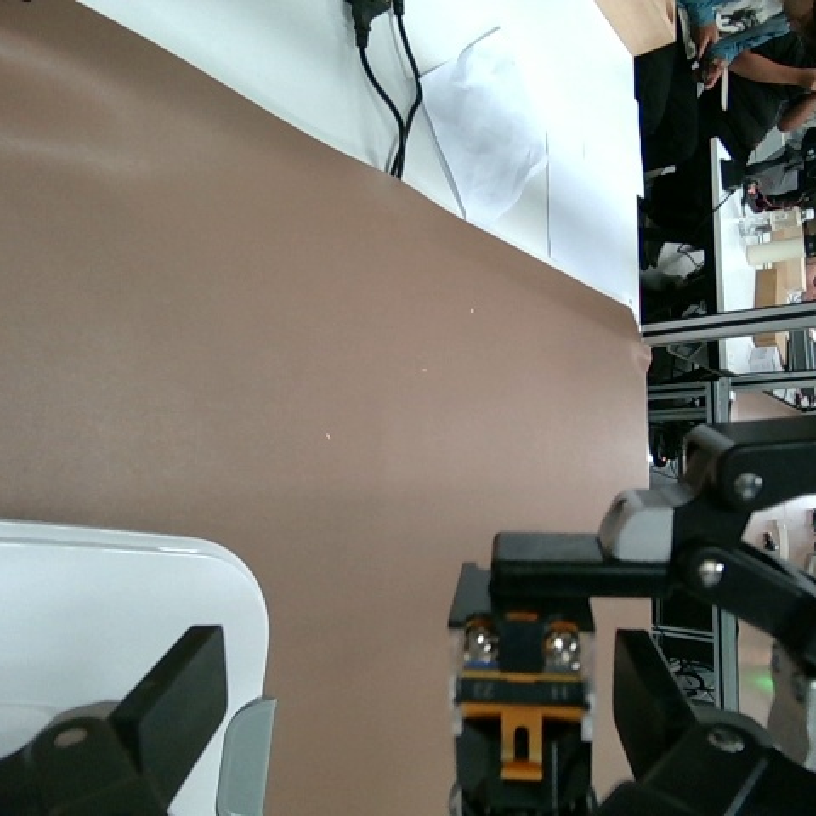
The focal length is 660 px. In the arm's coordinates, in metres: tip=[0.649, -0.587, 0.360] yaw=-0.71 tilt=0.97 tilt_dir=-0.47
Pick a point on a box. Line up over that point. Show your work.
Box: at (48, 631)
Spot straight below the gripper: (419, 664)
Error right in the picture ~ 0.002 m
Error up in the picture ~ -0.016 m, ignoring height (the point only appears above the landing spot because of the viewpoint)
Picture right, in the arm's axes = (cos(yaw), sin(yaw)) = (cos(-0.71), sin(-0.71)) = (0.758, -0.652)
Picture up, in the arm's axes = (-sin(yaw), cos(yaw)) = (0.652, 0.758)
Move = error right * picture right + error up * picture up = 0.002 * (0.758, -0.652) + (-0.016) * (0.652, 0.758) = (-0.009, -0.013) m
Goal = tip + move = (0.649, -0.587) + (-0.009, -0.013) = (0.640, -0.600) m
Length of the move = sqrt((-0.009)**2 + (-0.013)**2) = 0.016 m
Already lined up (within 0.02 m)? 0.016 < 0.02, so yes
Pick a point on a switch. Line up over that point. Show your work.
Switch: at (519, 714)
Spot straight below the gripper: (419, 664)
Error right in the picture ~ 0.006 m
Error up in the picture ~ -0.010 m
Picture right, in the arm's axes = (cos(yaw), sin(yaw)) = (cos(-0.71), sin(-0.71)) = (0.758, -0.652)
Picture up, in the arm's axes = (-sin(yaw), cos(yaw)) = (0.652, 0.758)
Move = error right * picture right + error up * picture up = 0.006 * (0.758, -0.652) + (-0.010) * (0.652, 0.758) = (-0.002, -0.011) m
Goal = tip + move = (0.649, -0.587) + (-0.002, -0.011) = (0.647, -0.598) m
Length of the move = sqrt((-0.002)**2 + (-0.011)**2) = 0.011 m
Already lined up (within 0.02 m)? 0.011 < 0.02, so yes
